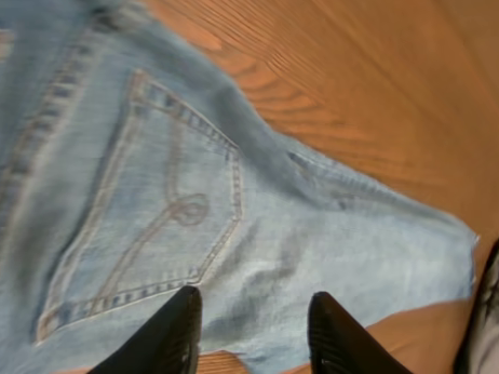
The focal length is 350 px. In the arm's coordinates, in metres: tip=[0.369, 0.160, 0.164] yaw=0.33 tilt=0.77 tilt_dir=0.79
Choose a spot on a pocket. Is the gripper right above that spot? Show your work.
Pocket: pixel (163, 213)
Spot straight below the gripper: (77, 201)
Gap right in the picture: about 0.060 m
Gap up in the picture: about -0.016 m
Picture right, in the arm's axes = (cos(yaw), sin(yaw)) = (cos(0.33), sin(0.33)) = (0.946, 0.324)
Picture up, in the arm's axes = (-sin(yaw), cos(yaw)) = (-0.324, 0.946)
Move = gap right * picture right + gap up * picture up = 0.060 * (0.946, 0.324) + (-0.016) * (-0.324, 0.946) = (0.062, 0.004) m
New position = tip + move = (0.369, 0.160) + (0.062, 0.004) = (0.431, 0.164) m
Distance to move = sqrt(0.062^2 + 0.004^2) = 0.062 m
Lined up (within 0.02 m)? 0.062 >= 0.02, so no
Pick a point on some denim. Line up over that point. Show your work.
Denim: pixel (110, 186)
Spot straight below the gripper: (77, 201)
Gap right in the picture: about 0.022 m
Gap up in the picture: about 0.007 m
Picture right, in the arm's axes = (cos(yaw), sin(yaw)) = (cos(0.33), sin(0.33)) = (0.946, 0.324)
Picture up, in the arm's axes = (-sin(yaw), cos(yaw)) = (-0.324, 0.946)
Move = gap right * picture right + gap up * picture up = 0.022 * (0.946, 0.324) + 0.007 * (-0.324, 0.946) = (0.019, 0.014) m
New position = tip + move = (0.369, 0.160) + (0.019, 0.014) = (0.388, 0.174) m
Distance to move = sqrt(0.019^2 + 0.014^2) = 0.024 m
Lined up before moving (within 0.02 m)? 0.024 >= 0.02, so no
